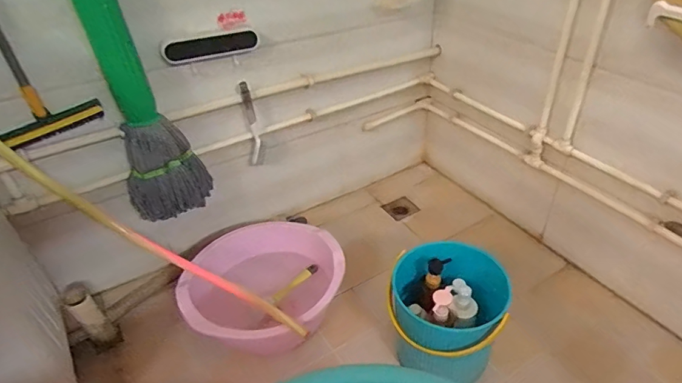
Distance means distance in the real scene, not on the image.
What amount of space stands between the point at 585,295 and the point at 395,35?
3.190ft

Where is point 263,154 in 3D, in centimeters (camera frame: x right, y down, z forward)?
(-22.2, -10.6, 128.1)

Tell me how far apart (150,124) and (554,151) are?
104.1 centimetres

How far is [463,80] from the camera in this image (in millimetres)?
1504

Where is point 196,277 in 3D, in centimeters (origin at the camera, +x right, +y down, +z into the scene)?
(-34.8, 21.0, 108.1)

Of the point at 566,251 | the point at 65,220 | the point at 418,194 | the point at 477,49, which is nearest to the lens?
the point at 65,220

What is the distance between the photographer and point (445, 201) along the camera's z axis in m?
1.56

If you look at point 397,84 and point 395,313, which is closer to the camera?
point 395,313

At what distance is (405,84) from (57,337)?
1.18 metres

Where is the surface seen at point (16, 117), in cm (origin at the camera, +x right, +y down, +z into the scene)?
(-67.6, -15.4, 97.7)

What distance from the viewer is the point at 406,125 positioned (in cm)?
156.4

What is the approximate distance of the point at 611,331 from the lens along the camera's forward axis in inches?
42.78

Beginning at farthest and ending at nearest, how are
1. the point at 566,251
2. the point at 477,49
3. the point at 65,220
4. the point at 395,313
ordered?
1. the point at 477,49
2. the point at 566,251
3. the point at 65,220
4. the point at 395,313

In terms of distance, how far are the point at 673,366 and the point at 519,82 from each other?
97.5cm

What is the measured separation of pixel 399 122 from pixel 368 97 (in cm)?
17.6

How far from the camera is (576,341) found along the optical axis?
1.07 m

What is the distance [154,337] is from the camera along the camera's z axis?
3.797 ft

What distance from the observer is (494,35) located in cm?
140.3

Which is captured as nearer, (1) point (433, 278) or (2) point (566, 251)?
(1) point (433, 278)

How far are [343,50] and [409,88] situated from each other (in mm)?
325

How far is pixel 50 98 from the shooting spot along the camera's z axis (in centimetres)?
102.6

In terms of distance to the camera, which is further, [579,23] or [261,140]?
[261,140]

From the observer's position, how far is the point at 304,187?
146.9 centimetres
